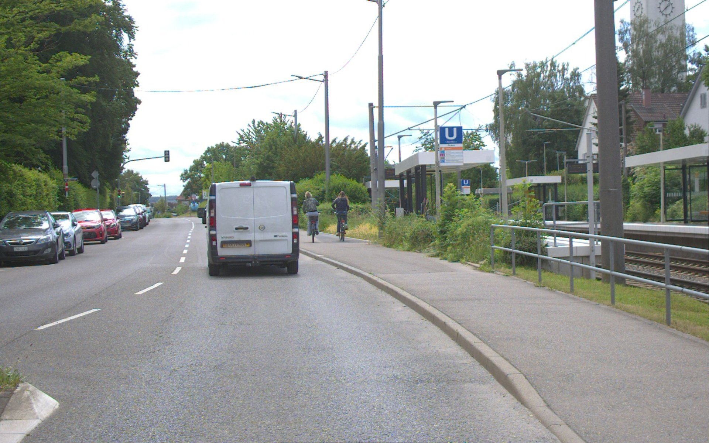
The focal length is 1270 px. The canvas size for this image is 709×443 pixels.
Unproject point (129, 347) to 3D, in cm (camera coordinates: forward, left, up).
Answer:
(1306, 230, -134)

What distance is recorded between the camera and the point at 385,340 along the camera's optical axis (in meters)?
13.6

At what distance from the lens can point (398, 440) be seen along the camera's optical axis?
7.97m

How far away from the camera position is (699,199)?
5189 cm

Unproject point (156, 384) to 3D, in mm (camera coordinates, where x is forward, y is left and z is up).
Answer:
(10433, 1610, -1374)

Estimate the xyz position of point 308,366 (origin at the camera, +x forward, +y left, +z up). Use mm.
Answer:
(11485, 399, -1345)

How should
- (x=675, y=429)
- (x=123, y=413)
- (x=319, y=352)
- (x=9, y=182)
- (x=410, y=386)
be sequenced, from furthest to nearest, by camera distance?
(x=9, y=182) > (x=319, y=352) > (x=410, y=386) > (x=123, y=413) > (x=675, y=429)

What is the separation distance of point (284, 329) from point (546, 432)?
22.3ft

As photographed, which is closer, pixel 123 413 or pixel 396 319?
pixel 123 413

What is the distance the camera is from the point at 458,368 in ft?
36.6

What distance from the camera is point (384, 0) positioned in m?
43.8

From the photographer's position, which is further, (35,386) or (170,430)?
(35,386)

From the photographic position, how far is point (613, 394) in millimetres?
9401

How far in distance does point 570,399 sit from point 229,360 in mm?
3770

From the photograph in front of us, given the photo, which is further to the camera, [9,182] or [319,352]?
[9,182]

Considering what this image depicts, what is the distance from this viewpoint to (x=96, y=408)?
30.1ft

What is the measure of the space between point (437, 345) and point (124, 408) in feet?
15.1

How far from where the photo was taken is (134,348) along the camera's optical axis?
1294cm

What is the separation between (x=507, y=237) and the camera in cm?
2860

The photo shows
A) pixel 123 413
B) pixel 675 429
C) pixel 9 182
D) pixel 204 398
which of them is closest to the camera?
pixel 675 429

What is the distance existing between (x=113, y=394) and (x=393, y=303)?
28.7ft

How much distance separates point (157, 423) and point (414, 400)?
208cm

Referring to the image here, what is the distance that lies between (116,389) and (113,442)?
7.40 ft
